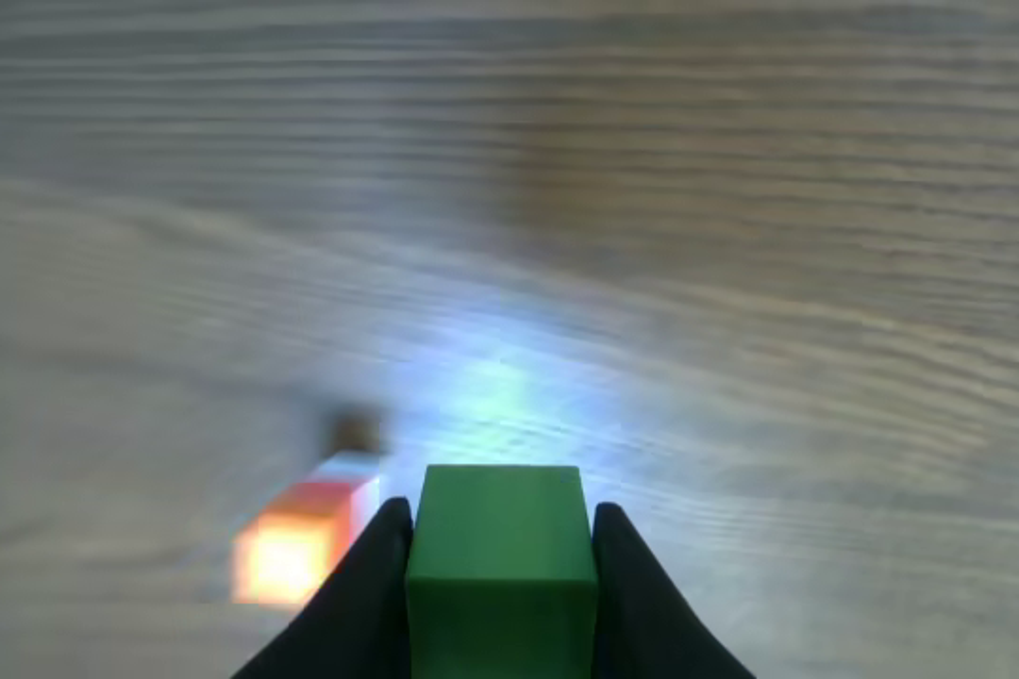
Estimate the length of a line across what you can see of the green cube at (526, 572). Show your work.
Actual span ≈ 2.5 cm
Edge pixels: (408, 572), (595, 572)
Span in pixels = 595 - 408 = 187 px
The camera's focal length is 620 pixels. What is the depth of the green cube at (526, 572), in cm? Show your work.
Depth = focal length · actual span / span in pixels = 620 · 2.5 / 187 = 8.3 cm
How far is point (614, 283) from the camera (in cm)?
25.2
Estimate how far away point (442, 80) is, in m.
0.242
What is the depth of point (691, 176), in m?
0.243
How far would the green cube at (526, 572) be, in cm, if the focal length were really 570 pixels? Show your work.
Depth = focal length · actual span / span in pixels = 570 · 2.5 / 187 = 7.6 cm
